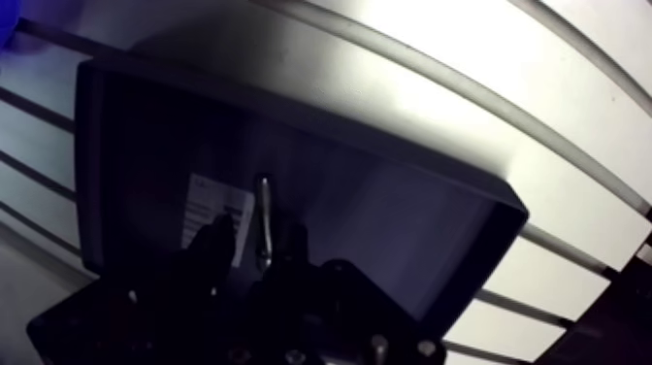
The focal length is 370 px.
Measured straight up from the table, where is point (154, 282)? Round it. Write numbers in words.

Eight centimetres.

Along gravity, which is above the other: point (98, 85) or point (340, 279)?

Point (340, 279).

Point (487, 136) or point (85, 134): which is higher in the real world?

Point (85, 134).

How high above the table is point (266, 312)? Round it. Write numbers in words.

Nine centimetres.

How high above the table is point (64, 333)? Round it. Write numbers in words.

Eleven centimetres.

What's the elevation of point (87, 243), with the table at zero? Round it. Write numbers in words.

Three centimetres.

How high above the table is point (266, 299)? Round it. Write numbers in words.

Nine centimetres.

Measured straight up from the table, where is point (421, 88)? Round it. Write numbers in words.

Zero centimetres.

